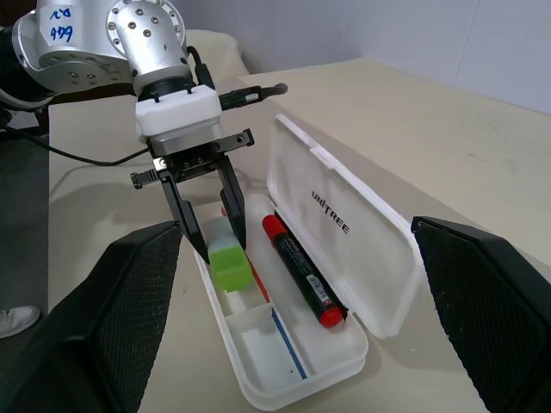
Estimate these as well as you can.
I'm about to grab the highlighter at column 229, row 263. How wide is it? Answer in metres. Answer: 0.028 m wide.
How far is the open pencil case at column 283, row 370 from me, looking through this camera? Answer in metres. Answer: About 0.216 m from the camera.
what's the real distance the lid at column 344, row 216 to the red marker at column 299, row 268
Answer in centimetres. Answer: That's roughly 5.4 cm.
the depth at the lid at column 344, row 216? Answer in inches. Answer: Looks like 9.7 in.
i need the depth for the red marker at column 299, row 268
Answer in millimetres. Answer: Approximately 261 mm.
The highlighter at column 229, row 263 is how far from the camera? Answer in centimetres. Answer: About 25.8 cm from the camera.
